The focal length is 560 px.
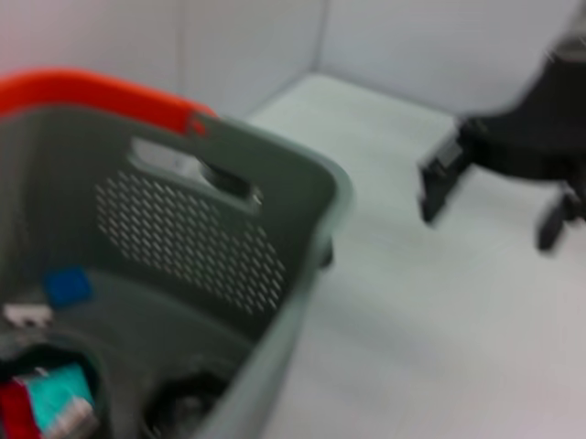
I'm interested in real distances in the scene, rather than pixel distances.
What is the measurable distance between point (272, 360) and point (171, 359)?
19.9 cm

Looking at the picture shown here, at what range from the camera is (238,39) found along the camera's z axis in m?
0.666

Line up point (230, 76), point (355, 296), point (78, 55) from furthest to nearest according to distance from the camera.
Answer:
point (230, 76) → point (355, 296) → point (78, 55)

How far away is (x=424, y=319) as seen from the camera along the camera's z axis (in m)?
0.514

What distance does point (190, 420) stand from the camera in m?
0.397

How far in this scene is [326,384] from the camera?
446mm

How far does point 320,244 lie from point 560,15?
2.023 feet

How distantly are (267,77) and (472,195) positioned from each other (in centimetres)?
31.8

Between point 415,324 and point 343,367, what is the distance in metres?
0.089

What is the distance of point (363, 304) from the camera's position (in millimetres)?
519

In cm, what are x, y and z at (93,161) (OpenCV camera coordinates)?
(-14.8, -4.8, 43.1)

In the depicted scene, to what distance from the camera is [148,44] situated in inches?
20.66

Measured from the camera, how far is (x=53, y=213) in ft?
1.490

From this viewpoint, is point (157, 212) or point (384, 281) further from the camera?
point (384, 281)

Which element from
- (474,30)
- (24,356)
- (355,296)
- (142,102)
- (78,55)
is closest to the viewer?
(24,356)

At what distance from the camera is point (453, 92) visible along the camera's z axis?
0.844m

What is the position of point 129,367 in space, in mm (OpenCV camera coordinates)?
(-121, 111, 433)

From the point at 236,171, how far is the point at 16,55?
18.0cm

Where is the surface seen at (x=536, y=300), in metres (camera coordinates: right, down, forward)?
(0.245, 0.076, 0.554)

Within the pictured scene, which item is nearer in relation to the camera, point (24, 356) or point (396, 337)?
point (24, 356)

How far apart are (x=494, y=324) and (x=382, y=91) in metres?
0.485

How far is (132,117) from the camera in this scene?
0.401 metres
